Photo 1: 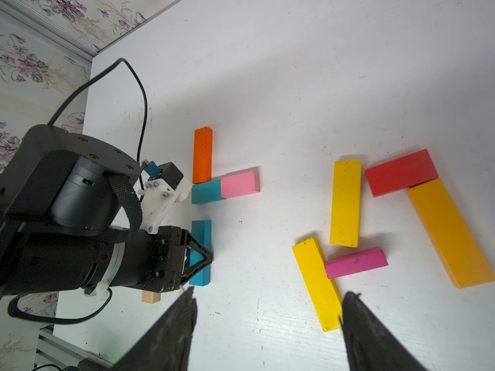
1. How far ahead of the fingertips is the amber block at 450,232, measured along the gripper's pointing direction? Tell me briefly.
Something like 9.3cm.
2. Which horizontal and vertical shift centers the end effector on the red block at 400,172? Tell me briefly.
13.9cm to the right and 0.2cm up should do it.
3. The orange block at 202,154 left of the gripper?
Yes
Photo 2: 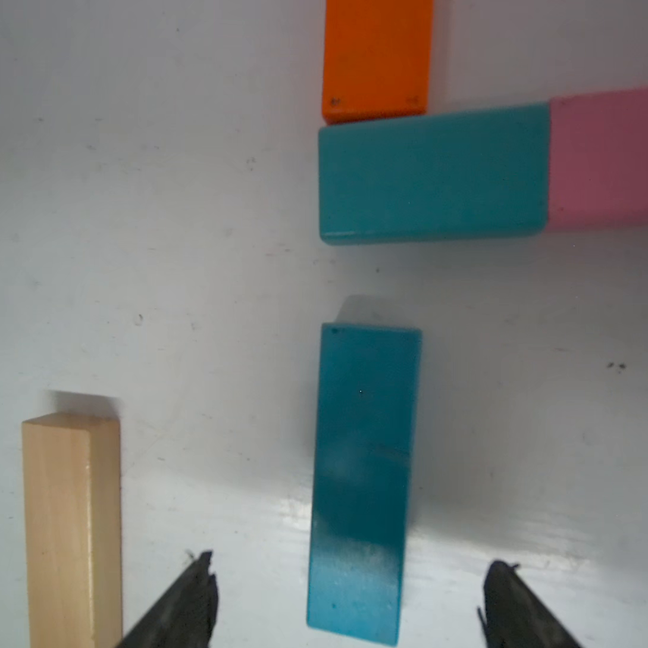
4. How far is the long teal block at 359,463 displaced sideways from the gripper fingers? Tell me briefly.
Probably 0.1cm to the right.
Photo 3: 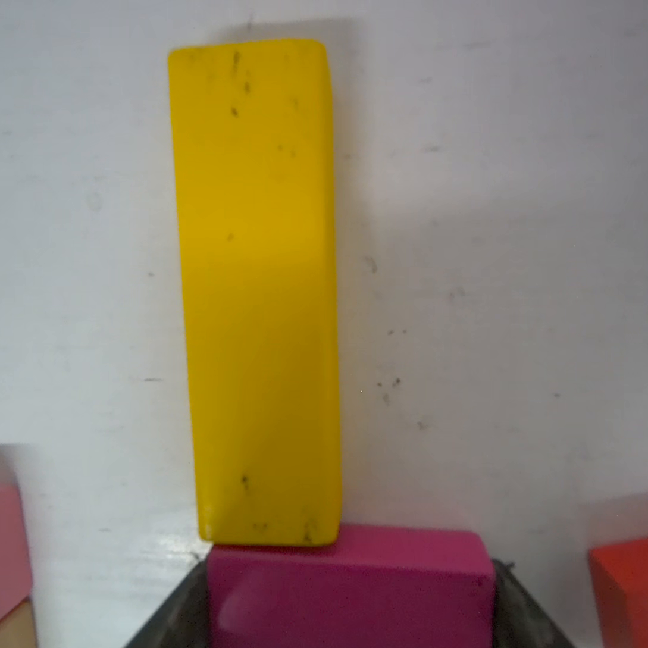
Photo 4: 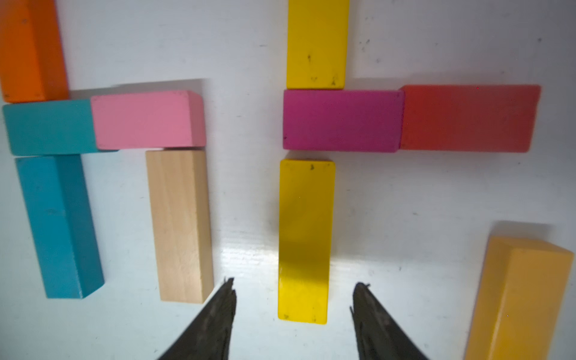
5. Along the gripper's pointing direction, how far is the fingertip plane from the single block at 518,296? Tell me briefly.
I'd say 1.0cm.
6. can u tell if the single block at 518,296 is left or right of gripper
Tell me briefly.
The single block at 518,296? right.
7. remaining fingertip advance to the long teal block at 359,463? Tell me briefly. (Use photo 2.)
About 3.1cm along the axis.
